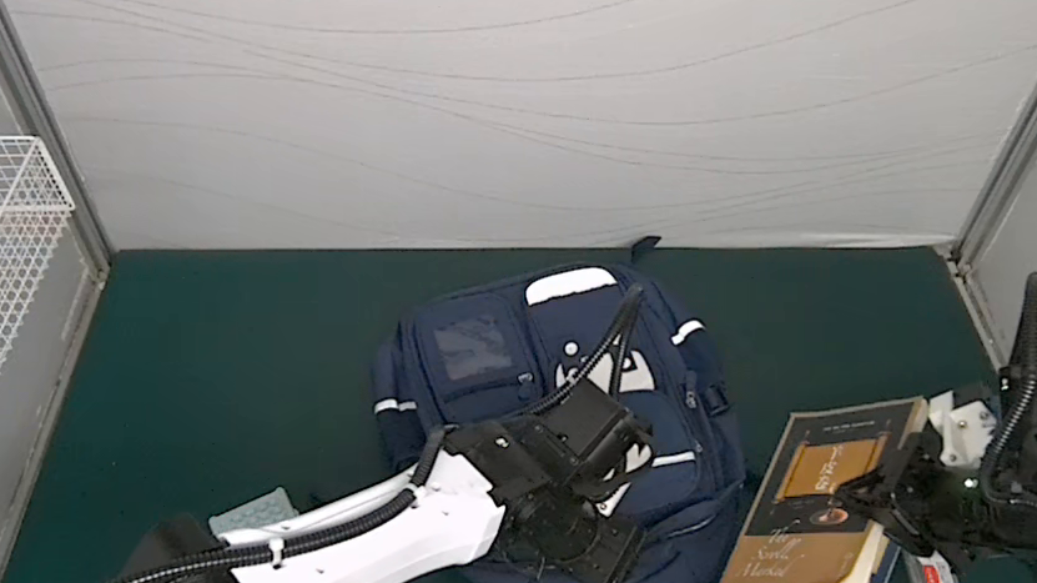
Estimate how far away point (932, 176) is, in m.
1.189
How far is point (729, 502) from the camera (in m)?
0.915
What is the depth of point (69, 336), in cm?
119.7
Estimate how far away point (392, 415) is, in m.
1.035
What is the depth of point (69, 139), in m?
1.121
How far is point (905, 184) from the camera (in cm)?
119.1
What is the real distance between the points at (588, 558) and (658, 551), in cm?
17.6
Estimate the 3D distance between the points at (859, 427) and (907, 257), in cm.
54.1
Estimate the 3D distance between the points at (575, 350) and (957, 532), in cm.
48.1
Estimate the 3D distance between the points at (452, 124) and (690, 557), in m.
0.577
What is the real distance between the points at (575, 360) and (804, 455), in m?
0.286
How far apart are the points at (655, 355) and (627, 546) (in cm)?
37.4
